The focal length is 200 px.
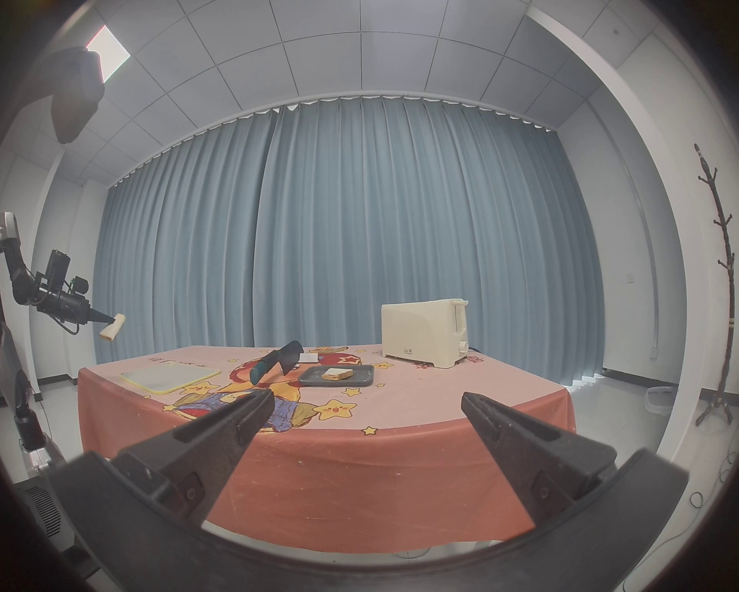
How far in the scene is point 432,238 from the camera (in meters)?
1.347

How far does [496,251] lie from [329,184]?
135.3 centimetres

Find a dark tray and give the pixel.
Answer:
[363, 376]

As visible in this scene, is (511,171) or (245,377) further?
(511,171)

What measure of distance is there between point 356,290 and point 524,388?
43.88 inches

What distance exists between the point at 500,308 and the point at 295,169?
1.885 m

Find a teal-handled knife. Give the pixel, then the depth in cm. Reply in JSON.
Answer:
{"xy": [277, 359], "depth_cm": 41.1}

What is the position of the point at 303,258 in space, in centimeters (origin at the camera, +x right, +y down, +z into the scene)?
(-45.3, -26.7, 134.1)

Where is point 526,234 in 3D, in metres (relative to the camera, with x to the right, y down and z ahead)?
(1.292, -0.510, 1.337)

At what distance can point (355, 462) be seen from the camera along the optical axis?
0.200 meters

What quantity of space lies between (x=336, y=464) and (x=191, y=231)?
202.4 cm

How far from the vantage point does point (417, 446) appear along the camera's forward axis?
0.668 ft

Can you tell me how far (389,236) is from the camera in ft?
4.384

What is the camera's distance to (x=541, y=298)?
1.313m

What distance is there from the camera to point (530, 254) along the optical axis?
52.31 inches

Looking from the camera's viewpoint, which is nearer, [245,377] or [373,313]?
[245,377]

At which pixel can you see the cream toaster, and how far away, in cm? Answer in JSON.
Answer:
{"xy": [424, 331], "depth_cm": 47.6}

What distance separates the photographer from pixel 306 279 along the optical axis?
4.331 ft

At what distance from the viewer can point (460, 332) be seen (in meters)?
0.479
